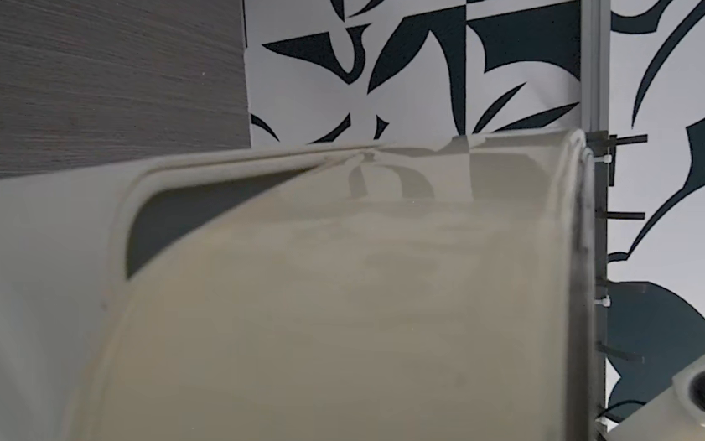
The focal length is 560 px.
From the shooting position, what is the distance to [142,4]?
2.079ft

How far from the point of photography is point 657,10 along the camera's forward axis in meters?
0.696

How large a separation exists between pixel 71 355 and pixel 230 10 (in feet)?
2.464

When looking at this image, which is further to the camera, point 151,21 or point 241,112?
point 241,112

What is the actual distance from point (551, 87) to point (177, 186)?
2.293ft

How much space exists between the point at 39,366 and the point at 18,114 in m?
0.452

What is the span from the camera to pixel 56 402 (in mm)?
102

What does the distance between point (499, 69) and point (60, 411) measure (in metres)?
0.733

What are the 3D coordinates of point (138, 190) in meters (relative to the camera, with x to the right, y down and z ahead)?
(-0.040, -0.005, 0.105)

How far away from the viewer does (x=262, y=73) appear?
89.7 centimetres

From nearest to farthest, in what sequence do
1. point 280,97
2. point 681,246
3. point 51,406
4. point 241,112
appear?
point 51,406
point 681,246
point 241,112
point 280,97

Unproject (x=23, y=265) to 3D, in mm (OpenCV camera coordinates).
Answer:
(-62, 8, 104)

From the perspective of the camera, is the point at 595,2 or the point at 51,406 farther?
the point at 595,2

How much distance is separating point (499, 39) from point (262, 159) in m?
0.685

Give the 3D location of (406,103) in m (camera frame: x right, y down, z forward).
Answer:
(0.072, -0.145, 0.811)

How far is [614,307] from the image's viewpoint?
718 millimetres

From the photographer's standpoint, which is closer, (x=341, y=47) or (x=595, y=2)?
(x=595, y=2)

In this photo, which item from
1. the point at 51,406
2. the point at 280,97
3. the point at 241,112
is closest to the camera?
the point at 51,406

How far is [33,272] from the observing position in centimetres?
10.3

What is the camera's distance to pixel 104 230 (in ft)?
0.323

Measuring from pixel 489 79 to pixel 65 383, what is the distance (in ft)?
2.393

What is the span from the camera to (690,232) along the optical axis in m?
0.686

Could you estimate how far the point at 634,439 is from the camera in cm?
31.0
